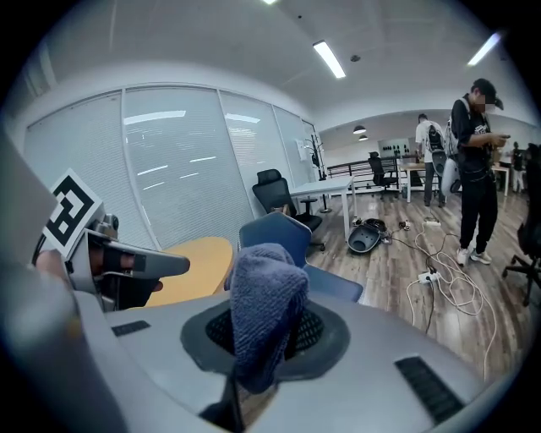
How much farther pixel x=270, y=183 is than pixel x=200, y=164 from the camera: 1.7 ft.
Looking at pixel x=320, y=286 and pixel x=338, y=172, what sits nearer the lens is pixel x=320, y=286.
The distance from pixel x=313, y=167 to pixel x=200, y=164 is 7.6 ft.
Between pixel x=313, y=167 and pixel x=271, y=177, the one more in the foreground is pixel x=271, y=177.
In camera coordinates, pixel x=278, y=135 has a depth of 6.4 ft.
